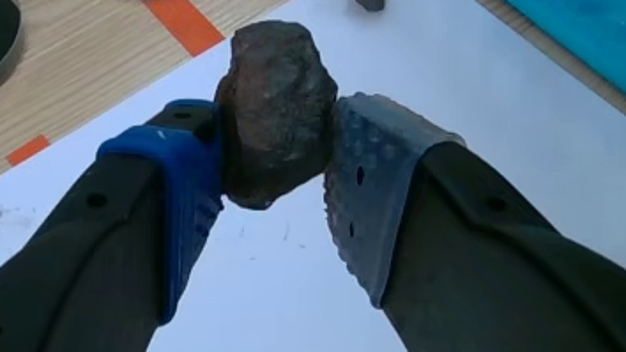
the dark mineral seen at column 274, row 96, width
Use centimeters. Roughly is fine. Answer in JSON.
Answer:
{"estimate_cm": 2}
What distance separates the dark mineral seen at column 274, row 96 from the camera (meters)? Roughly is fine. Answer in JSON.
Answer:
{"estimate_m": 0.13}
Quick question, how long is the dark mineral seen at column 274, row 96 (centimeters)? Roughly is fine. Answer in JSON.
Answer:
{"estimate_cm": 3}
